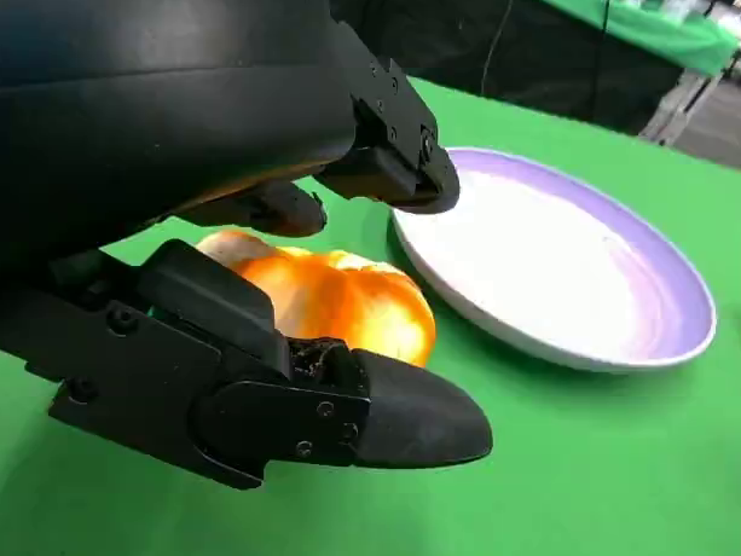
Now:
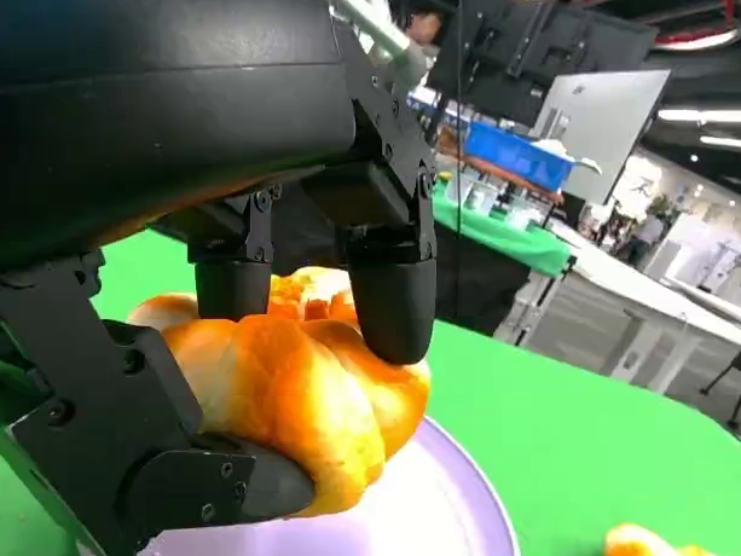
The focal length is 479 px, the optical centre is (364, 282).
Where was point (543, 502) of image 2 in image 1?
[713, 275]
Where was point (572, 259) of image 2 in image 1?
[737, 54]
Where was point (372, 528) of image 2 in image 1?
[585, 280]
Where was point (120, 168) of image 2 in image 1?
on the gripper
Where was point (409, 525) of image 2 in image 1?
[611, 280]
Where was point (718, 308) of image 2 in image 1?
out of view
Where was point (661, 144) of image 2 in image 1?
out of view
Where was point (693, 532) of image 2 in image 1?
out of view
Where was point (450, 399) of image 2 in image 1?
[621, 195]
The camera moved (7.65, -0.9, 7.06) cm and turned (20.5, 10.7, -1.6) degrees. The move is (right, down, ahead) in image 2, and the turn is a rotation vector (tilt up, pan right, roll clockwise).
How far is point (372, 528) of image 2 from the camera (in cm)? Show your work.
Match in image 1: (585, 280)
Lens distortion: small
With the camera's turn undone = (585, 280) rotated by (-20.5, -10.7, 1.6) degrees = (491, 458)
Parallax in x = 491 - 372 = 119 px
Pixels from centre = 491 - 364 = 127 px
Depth = (focal length * move right - pixels from centre * move ahead) / parallax = (479 * 7.65 - 127 * 7.06) / 119 = (3664.35 - 896.62) / 119 = 2767.73 / 119 = 23.3 cm
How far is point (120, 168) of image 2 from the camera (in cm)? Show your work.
Match in image 1: it moves with the camera, so can't triangulate
Estimated depth ≈ 6.0 cm
